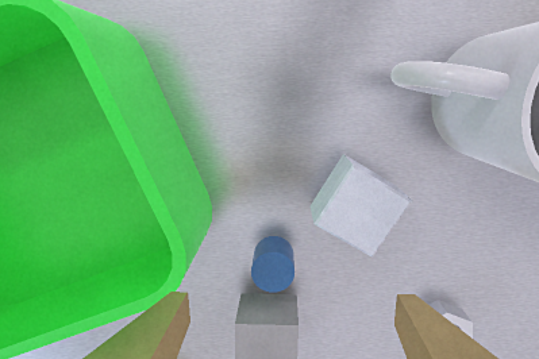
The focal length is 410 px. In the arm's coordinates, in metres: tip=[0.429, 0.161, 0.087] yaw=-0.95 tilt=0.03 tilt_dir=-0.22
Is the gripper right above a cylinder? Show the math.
Cylinder: at (273, 263)
Where the gripper would land: (288, 230)
Gap right in the picture ≈ -0.009 m
Gap up in the picture ≈ -0.011 m
Picture right, in the arm's axes = (cos(yaw), sin(yaw)) = (cos(-0.95), sin(-0.95)) = (0.582, -0.813)
Picture up, in the arm's axes = (-sin(yaw), cos(yaw)) = (0.813, 0.582)
Move = gap right × picture right + gap up × picture up = -0.009 × (0.582, -0.813) + (-0.011) × (0.813, 0.582) = (-0.014, 0.001) m
Goal = tip + move = (0.429, 0.161) + (-0.014, 0.001) = (0.415, 0.162) m
Length of the move = √((-0.014)² + 0.001²) = 0.014 m
Lined up (within 0.02 m)? 0.014 < 0.02, so yes
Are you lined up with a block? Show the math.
Block: at (358, 205)
Where the gripper would land: (288, 230)
Gap right in the picture ≈ 0.036 m
Gap up in the picture ≈ 0.027 m
Picture right, in the arm's axes = (cos(yaw), sin(yaw)) = (cos(-0.95), sin(-0.95)) = (0.582, -0.813)
Picture up, in the arm's axes = (-sin(yaw), cos(yaw)) = (0.813, 0.582)
Move = gap right × picture right + gap up × picture up = 0.036 × (0.582, -0.813) + 0.027 × (0.813, 0.582) = (0.043, -0.014) m
Goal = tip + move = (0.429, 0.161) + (0.043, -0.014) = (0.472, 0.147) m
Length of the move = √(0.043² + (-0.014)²) = 0.045 m
Lined up (within 0.02 m)? 0.045 ≥ 0.02, so no
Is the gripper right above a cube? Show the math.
Cube: at (266, 336)
Where the gripper would land: (288, 230)
Gap right in the picture ≈ -0.013 m
Gap up in the picture ≈ -0.053 m
Picture right, in the arm's axes = (cos(yaw), sin(yaw)) = (cos(-0.95), sin(-0.95)) = (0.582, -0.813)
Picture up, in the arm's axes = (-sin(yaw), cos(yaw)) = (0.813, 0.582)
Move = gap right × picture right + gap up × picture up = -0.013 × (0.582, -0.813) + (-0.053) × (0.813, 0.582) = (-0.051, -0.020) m
Goal = tip + move = (0.429, 0.161) + (-0.051, -0.020) = (0.378, 0.141) m
Length of the move = √((-0.051)² + (-0.020)²) = 0.055 m
Lined up (within 0.02 m)? 0.055 ≥ 0.02, so no
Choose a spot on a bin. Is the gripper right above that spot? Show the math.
Bin: at (33, 182)
Where the gripper would land: (288, 230)
Gap right in the picture ≈ -0.155 m
Gap up in the picture ≈ 0.032 m
Picture right, in the arm's axes = (cos(yaw), sin(yaw)) = (cos(-0.95), sin(-0.95)) = (0.582, -0.813)
Picture up, in the arm's axes = (-sin(yaw), cos(yaw)) = (0.813, 0.582)
Move = gap right × picture right + gap up × picture up = -0.155 × (0.582, -0.813) + 0.032 × (0.813, 0.582) = (-0.064, 0.145) m
Goal = tip + move = (0.429, 0.161) + (-0.064, 0.145) = (0.365, 0.306) m
Length of the move = √((-0.064)² + 0.145²) = 0.158 m
Lined up (within 0.02 m)? 0.158 ≥ 0.02, so no
